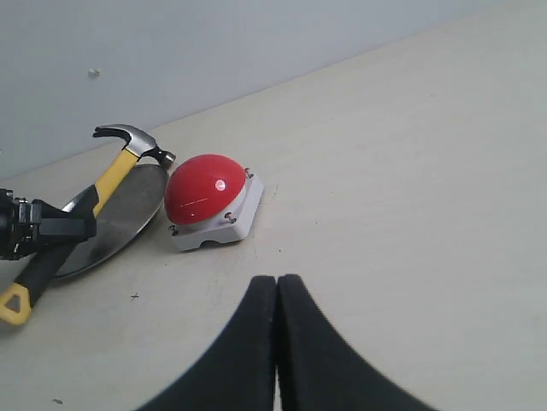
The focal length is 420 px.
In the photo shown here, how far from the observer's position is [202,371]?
71 mm

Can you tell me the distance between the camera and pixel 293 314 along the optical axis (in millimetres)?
93

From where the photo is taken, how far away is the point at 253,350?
0.078 m

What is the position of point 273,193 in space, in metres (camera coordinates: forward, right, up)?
(0.463, 0.002, -0.005)

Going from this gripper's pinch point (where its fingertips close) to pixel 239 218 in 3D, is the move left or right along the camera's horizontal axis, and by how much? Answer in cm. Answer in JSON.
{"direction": "left", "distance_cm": 3.3}

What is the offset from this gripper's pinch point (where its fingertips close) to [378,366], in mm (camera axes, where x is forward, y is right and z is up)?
(149, 66, -79)

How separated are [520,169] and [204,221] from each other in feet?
0.915

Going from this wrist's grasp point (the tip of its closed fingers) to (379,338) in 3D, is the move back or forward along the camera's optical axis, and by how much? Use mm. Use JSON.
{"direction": "forward", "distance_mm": 163}

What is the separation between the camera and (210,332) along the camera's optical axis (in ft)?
1.150

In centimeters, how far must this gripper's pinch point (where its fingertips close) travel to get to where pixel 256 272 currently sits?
26.4

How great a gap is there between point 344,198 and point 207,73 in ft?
1.318

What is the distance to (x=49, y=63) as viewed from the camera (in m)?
0.730

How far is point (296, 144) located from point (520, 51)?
270 millimetres

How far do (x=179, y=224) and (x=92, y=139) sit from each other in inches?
19.66

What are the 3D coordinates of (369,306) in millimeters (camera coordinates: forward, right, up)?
(305, 70, -85)

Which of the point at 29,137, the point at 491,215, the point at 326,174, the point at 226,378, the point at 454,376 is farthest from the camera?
the point at 29,137

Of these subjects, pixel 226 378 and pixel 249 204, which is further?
pixel 249 204

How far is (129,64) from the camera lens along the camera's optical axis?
2.338 ft

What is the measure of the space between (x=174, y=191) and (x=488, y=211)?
28.3 centimetres

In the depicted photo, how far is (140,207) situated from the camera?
0.571m

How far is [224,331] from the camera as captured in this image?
0.085 meters

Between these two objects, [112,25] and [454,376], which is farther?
[112,25]

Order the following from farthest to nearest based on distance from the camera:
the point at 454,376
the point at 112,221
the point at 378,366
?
1. the point at 112,221
2. the point at 378,366
3. the point at 454,376

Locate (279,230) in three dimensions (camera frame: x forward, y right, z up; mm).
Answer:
(411, 7, -40)

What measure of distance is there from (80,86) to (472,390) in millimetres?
746

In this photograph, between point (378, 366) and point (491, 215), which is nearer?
point (378, 366)

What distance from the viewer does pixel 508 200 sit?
324 millimetres
